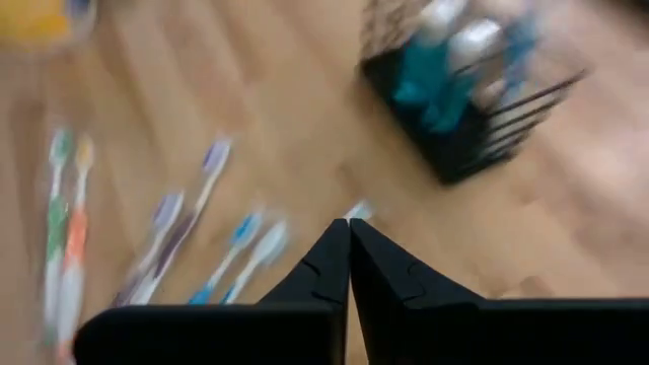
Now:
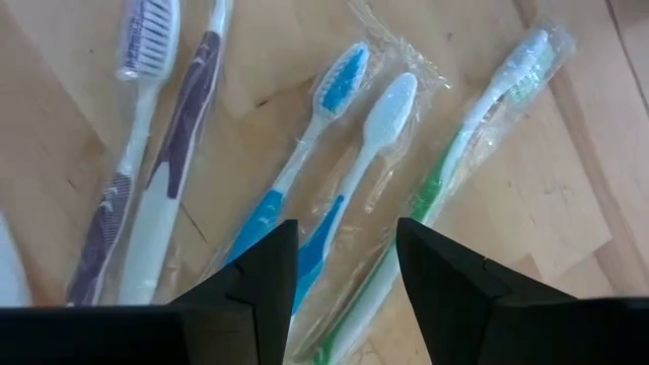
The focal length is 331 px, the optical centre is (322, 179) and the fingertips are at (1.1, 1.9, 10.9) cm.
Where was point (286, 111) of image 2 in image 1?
[224, 242]
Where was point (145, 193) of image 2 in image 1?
[146, 276]
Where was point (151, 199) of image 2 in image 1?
[147, 279]
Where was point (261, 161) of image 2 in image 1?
[207, 266]
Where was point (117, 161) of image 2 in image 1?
[141, 261]
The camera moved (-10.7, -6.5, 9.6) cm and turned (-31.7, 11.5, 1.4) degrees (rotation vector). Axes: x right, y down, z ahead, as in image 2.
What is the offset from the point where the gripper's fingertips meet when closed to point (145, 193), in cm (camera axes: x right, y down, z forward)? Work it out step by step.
In image 1: (146, 276)
Lens distortion: small
With the camera's turn undone = (146, 276) rotated by (31.7, -11.5, -1.4) degrees = (51, 94)
Disparity in y = 94 − 193 = -99 px
Pixels from centre = 94 − 179 = -85 px
Depth = (focal length × move down − pixels from centre × move ahead) / disparity = (331 × (-6.5) − (-85) × 9.6) / (-99) = (-2151.5 − (-816)) / (-99) = -1335.5 / (-99) = 13.5 cm
Right of the camera = (x − centre x) × depth / focal length = (145 − 322) × 13.5 / 331 = -7.2 cm
Down from the camera = (y − centre y) × depth / focal length = (193 − 179) × 13.5 / 331 = 0.6 cm
Offset = (right, down, depth) − fingertips = (-7.2, 0.6, 13.5) − (1.1, 1.9, 10.9) = (-8.3, -1.3, 2.6) cm
Between the fingers? no
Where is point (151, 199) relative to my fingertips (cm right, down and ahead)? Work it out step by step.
In image 1: (147, 279)
Lens distortion: small
With the camera's turn undone = (147, 279) rotated by (31.7, -11.5, -1.4) degrees = (54, 97)
Disparity in y = 97 − 199 = -102 px
Pixels from centre = 97 − 179 = -82 px
Depth = (focal length × move down − pixels from centre × move ahead) / disparity = (331 × (-6.5) − (-82) × 9.6) / (-102) = (-2151.5 − (-787.2)) / (-102) = -1364.3 / (-102) = 13.4 cm
Right of the camera = (x − centre x) × depth / focal length = (151 − 322) × 13.4 / 331 = -6.9 cm
Down from the camera = (y − centre y) × depth / focal length = (199 − 179) × 13.4 / 331 = 0.8 cm
Offset = (right, down, depth) − fingertips = (-6.9, 0.8, 13.4) − (1.1, 1.9, 10.9) = (-8.0, -1.1, 2.5) cm
Between the fingers? no
